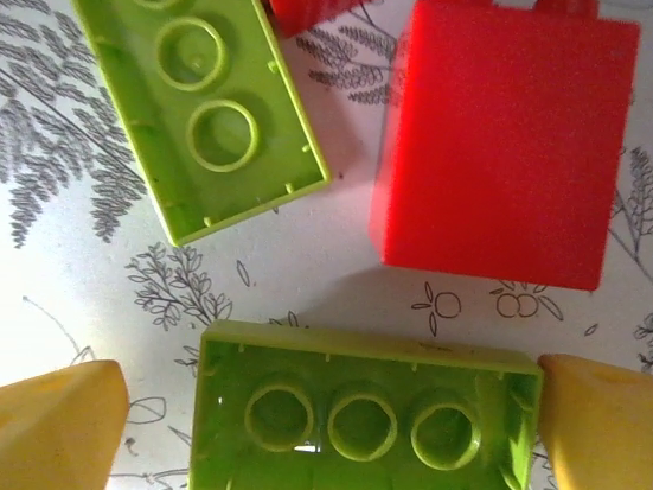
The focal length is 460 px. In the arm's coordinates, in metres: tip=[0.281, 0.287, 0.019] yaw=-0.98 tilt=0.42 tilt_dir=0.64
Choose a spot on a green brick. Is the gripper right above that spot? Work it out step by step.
Green brick: at (305, 409)
Going straight down, the gripper lands at: (329, 381)
Offset right in the image ≈ -0.005 m
Offset up in the image ≈ -0.004 m
Image right, in the arm's axes = (cos(yaw), sin(yaw)) = (cos(-0.98), sin(-0.98)) = (0.557, -0.830)
Image up, in the arm's axes = (-sin(yaw), cos(yaw)) = (0.830, 0.557)
Move = offset right × image right + offset up × image up = -0.005 × (0.557, -0.830) + (-0.004) × (0.830, 0.557) = (-0.006, 0.002) m
Goal = tip + move = (0.281, 0.287) + (-0.006, 0.002) = (0.275, 0.289) m
Distance to move = √((-0.006)² + 0.002²) = 0.006 m
Lined up (within 0.02 m)? 0.006 < 0.02, so yes
